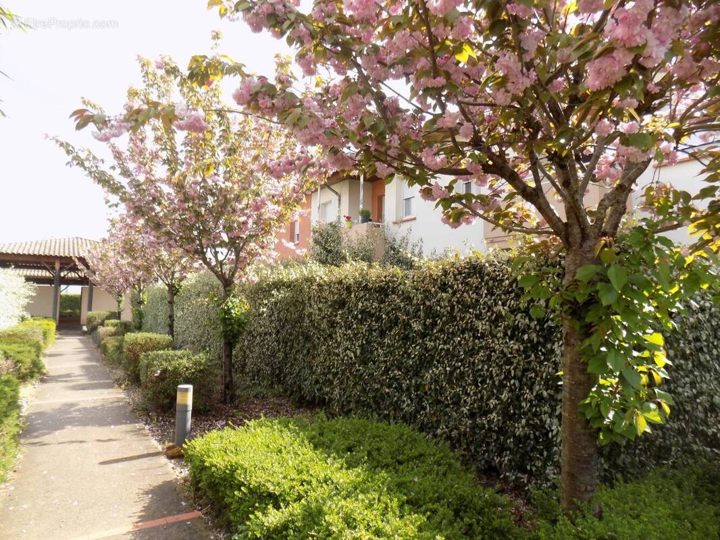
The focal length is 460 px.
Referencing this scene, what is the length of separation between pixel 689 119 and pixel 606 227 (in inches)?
35.6

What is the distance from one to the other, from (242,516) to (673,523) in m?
2.61

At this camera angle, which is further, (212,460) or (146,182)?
(146,182)

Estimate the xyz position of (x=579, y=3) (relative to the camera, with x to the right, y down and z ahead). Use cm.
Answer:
(103, -125, 214)

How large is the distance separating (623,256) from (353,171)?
1.82 meters

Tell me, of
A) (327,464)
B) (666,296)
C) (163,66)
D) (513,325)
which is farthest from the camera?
(163,66)

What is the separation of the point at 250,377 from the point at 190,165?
14.6ft

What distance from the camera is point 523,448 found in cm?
405

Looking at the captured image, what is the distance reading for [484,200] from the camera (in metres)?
2.96

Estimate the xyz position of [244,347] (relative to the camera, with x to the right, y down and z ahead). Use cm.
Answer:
(-250, 167, 991)

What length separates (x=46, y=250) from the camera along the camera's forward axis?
27500 mm

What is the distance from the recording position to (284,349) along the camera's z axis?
27.1 ft

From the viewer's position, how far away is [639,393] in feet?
7.91

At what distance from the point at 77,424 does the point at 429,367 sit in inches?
218

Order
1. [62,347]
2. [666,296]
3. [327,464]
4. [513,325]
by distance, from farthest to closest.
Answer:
[62,347]
[513,325]
[327,464]
[666,296]

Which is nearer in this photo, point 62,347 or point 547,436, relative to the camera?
point 547,436

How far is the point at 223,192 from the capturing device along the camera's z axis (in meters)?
7.41

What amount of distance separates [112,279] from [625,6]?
71.5 ft

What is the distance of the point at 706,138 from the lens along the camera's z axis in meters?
3.29

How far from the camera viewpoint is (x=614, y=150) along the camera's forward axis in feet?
11.5

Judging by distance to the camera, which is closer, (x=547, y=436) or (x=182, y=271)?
(x=547, y=436)

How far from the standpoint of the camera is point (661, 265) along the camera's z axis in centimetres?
210

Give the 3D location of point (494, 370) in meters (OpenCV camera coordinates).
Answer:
(1.26, 0.94, 4.31)
